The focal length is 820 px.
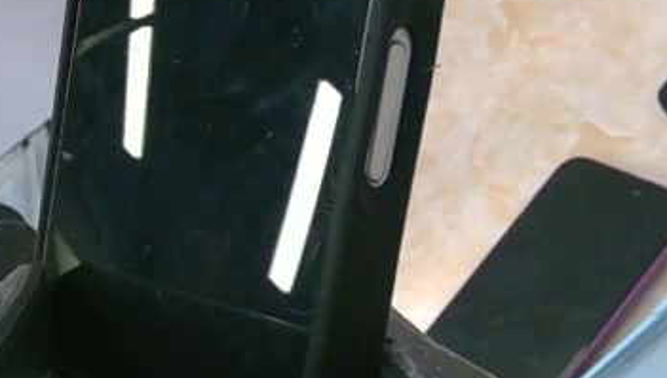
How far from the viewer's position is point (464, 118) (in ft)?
1.612

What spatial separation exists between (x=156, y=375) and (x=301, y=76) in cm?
4.8

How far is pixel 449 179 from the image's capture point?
470 mm

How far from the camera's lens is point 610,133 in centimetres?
43.6

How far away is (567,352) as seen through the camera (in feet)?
1.211

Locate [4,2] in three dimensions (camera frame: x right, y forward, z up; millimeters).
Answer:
(-278, 662, 158)

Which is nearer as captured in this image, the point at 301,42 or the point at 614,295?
the point at 301,42

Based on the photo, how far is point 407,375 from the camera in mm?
99

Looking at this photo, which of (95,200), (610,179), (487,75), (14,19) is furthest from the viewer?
(14,19)

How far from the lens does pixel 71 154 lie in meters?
0.137

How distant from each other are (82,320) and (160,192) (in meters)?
0.027

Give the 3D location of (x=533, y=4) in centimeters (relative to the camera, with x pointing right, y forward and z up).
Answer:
(11.8, 51.7, 11.2)

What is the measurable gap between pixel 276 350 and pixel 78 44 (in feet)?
0.218

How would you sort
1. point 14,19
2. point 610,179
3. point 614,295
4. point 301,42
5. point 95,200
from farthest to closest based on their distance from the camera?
point 14,19
point 610,179
point 614,295
point 95,200
point 301,42

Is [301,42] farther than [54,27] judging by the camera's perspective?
No

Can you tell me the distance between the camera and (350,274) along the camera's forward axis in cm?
10.2

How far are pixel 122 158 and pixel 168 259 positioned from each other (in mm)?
20

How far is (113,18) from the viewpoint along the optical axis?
0.132 m

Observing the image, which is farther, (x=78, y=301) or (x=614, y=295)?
(x=614, y=295)

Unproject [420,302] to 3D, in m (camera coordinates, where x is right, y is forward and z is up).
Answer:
(0.043, 0.431, -0.058)

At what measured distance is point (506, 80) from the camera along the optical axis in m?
0.492

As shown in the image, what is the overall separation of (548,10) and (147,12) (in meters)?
0.419

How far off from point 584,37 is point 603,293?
16.9 cm
